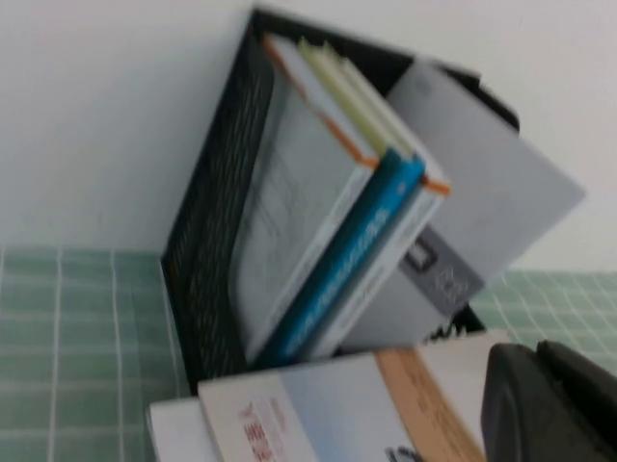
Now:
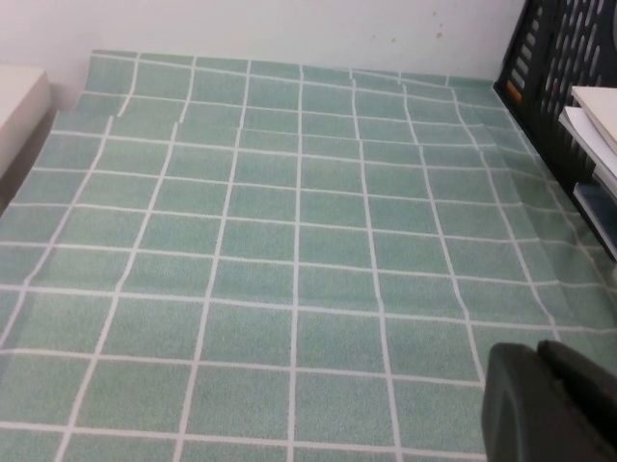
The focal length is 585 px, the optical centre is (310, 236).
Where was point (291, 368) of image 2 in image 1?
out of view
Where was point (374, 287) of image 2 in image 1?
out of view
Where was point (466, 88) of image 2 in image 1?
[131, 262]
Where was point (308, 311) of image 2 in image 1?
out of view
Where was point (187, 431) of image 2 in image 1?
out of view
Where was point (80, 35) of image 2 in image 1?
out of view
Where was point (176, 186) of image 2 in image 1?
out of view
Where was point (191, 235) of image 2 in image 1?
out of view
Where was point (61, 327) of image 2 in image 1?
out of view
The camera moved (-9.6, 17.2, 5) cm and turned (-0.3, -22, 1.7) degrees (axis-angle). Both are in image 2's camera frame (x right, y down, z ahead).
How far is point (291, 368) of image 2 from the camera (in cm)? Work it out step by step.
In image 1: out of view, so can't triangulate
Depth ≈ 28.9 cm
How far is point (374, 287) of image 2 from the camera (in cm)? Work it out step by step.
In image 1: out of view, so can't triangulate
Depth ≈ 34.0 cm
